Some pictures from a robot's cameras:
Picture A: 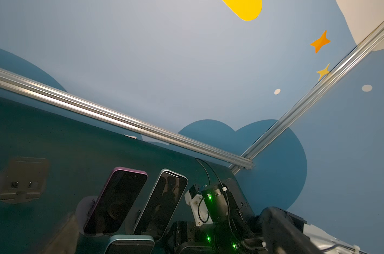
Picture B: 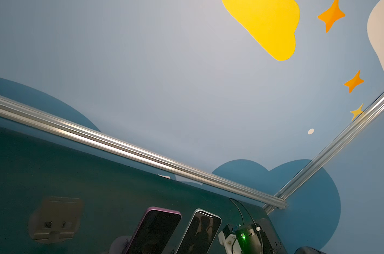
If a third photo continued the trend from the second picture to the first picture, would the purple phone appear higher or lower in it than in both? higher
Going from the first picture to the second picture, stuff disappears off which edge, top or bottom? bottom
